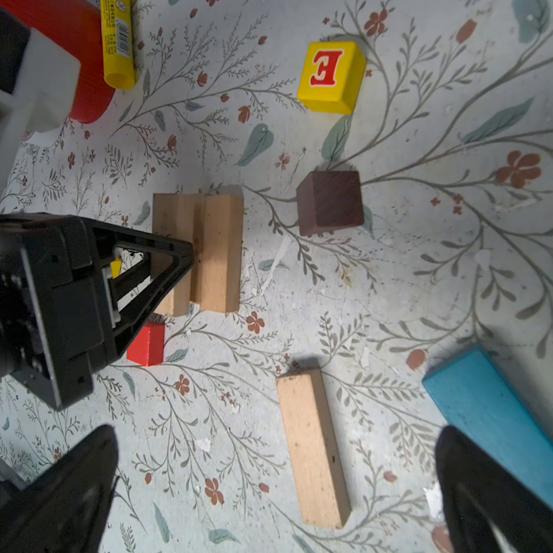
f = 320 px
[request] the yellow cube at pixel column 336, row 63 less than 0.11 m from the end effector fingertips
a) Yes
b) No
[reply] b
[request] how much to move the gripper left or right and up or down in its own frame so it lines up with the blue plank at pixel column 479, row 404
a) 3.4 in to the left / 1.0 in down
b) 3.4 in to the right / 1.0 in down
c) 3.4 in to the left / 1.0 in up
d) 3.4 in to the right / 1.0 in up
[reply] b
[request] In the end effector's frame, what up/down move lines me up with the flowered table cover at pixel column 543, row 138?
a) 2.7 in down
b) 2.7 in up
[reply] b
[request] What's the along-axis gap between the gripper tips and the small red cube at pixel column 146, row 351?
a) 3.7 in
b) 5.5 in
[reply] b
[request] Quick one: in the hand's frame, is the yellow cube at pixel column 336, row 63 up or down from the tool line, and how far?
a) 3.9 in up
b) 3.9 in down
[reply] a
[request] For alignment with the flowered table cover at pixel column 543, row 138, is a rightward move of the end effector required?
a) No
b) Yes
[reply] b
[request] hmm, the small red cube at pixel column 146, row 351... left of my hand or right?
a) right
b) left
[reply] b
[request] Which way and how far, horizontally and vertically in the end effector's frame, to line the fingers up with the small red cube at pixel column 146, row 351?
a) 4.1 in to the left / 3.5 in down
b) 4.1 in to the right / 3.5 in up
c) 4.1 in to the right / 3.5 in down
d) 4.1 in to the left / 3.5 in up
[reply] a
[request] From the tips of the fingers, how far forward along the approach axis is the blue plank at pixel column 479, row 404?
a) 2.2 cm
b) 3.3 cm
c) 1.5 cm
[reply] b
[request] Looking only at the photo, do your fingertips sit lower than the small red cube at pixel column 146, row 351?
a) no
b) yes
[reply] b
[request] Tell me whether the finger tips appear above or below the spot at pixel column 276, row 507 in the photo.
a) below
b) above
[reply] b
